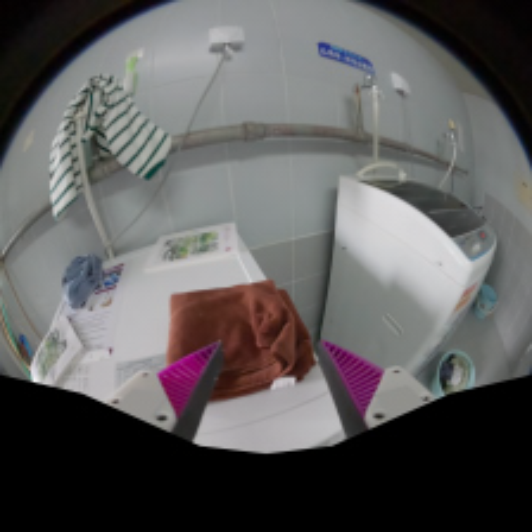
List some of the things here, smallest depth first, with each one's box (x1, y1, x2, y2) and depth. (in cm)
- brown folded cloth: [166, 280, 316, 399]; 23.4 cm
- white washing machine: [321, 176, 496, 375]; 39.7 cm
- grey pipe: [0, 121, 449, 264]; 43.5 cm

